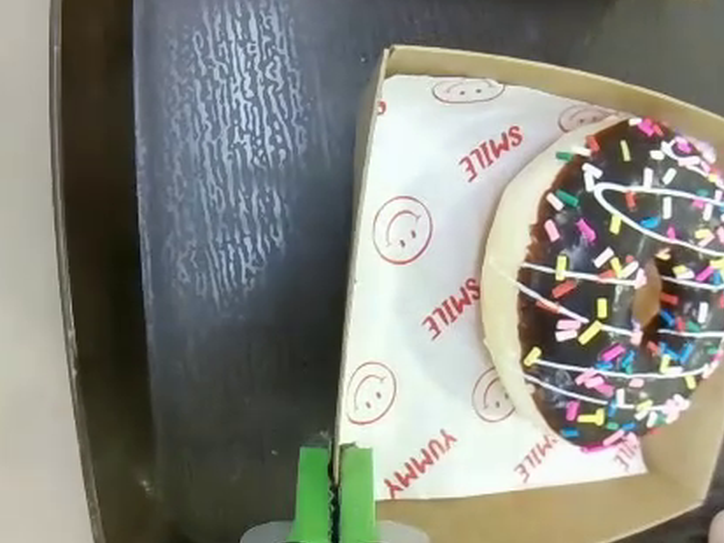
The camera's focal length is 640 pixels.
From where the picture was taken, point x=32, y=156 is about thirty-eight centimetres away.
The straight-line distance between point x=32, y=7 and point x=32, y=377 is twenty-six centimetres.
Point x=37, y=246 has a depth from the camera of thirty-nine centimetres.
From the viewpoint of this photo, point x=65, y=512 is forty-two centimetres away.
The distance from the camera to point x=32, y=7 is thirty-six centimetres.
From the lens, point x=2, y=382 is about forty centimetres away.
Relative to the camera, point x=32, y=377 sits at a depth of forty centimetres.
